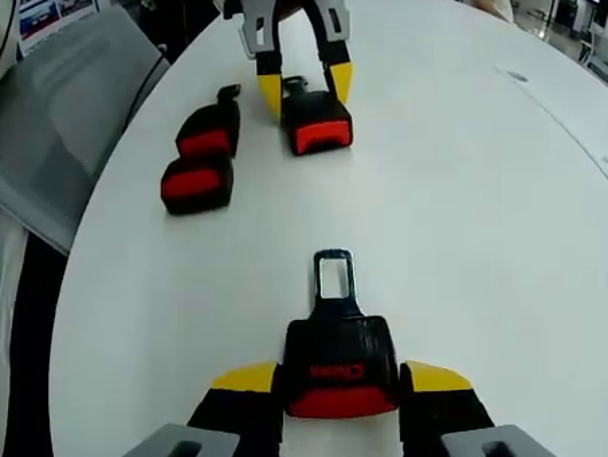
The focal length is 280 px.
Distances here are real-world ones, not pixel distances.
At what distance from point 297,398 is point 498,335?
0.12 m

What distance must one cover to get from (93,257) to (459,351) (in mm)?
273

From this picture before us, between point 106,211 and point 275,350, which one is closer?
point 275,350

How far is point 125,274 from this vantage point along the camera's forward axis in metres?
0.18

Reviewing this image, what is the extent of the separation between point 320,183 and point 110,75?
400 mm

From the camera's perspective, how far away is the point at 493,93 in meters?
0.30

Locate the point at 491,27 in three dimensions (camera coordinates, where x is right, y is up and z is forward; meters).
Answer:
(0.521, 0.598, 0.532)

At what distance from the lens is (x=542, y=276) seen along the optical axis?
14.6 centimetres

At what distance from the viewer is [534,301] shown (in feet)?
0.45

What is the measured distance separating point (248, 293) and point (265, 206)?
6.7 cm

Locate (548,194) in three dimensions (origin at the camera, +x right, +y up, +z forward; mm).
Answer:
(225, 36, 191)

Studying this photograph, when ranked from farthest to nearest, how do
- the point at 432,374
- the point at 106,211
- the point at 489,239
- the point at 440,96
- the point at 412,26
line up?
1. the point at 412,26
2. the point at 440,96
3. the point at 106,211
4. the point at 489,239
5. the point at 432,374

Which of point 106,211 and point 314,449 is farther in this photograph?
point 106,211

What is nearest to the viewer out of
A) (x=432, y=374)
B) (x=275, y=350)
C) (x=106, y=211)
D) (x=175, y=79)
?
(x=432, y=374)

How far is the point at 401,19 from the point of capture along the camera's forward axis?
1.666 ft

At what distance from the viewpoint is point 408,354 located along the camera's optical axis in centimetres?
13.2

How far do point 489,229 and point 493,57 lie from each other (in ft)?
1.48

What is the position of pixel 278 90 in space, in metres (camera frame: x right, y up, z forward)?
(-0.024, 0.122, 0.232)

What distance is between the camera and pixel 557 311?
129mm

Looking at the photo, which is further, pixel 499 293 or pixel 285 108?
pixel 285 108

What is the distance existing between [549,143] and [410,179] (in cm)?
23.1

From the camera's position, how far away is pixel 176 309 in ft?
0.52

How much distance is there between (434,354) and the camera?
13.0 centimetres
